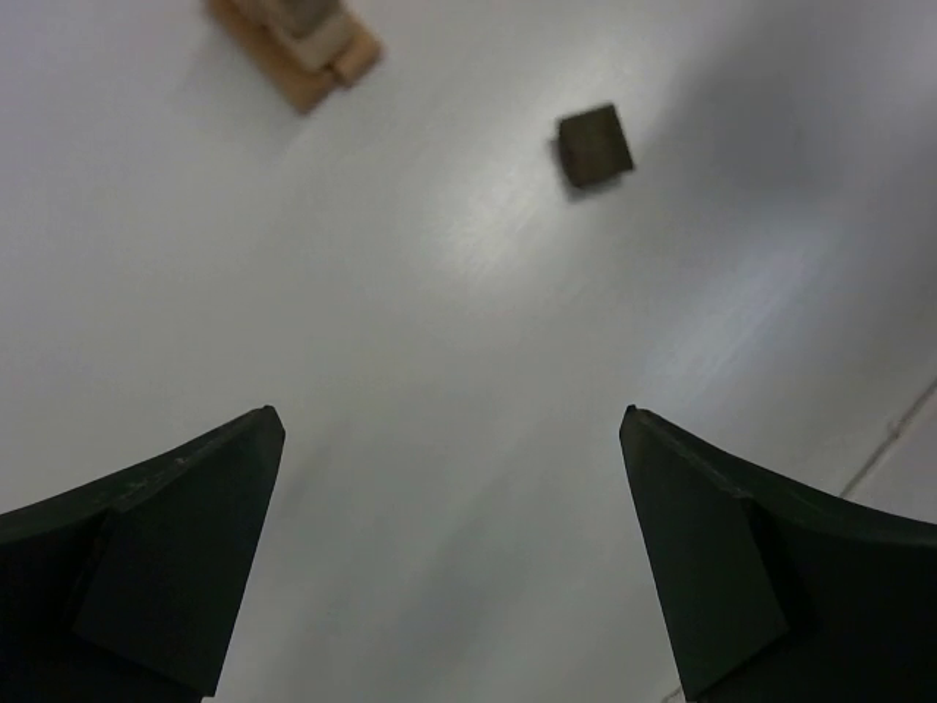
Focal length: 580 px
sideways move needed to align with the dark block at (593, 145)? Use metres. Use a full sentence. Taken left-right from the claw, the dark block at (593, 145) is located 0.067 m to the right.
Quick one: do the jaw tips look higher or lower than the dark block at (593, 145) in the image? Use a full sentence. In the image, the jaw tips appear lower than the dark block at (593, 145).
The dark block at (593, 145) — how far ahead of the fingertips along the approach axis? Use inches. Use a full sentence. The along-axis distance from the fingertips to the dark block at (593, 145) works out to 6.9 in.
